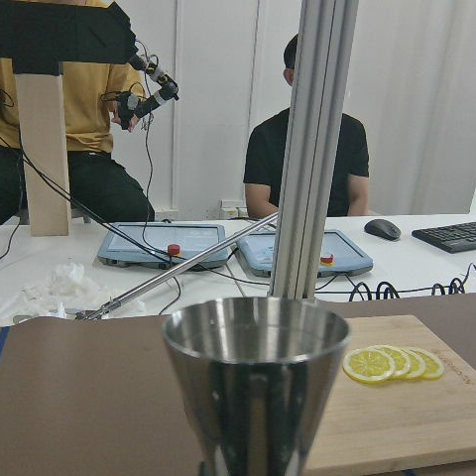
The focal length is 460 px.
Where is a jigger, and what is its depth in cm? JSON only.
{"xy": [251, 430], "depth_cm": 23.6}
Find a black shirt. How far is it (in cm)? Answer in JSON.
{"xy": [267, 144], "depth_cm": 168.6}
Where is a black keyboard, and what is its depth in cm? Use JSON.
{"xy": [453, 238], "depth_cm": 128.9}
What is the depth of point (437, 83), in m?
2.41
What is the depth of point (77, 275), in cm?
92.0
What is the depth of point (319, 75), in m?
0.56
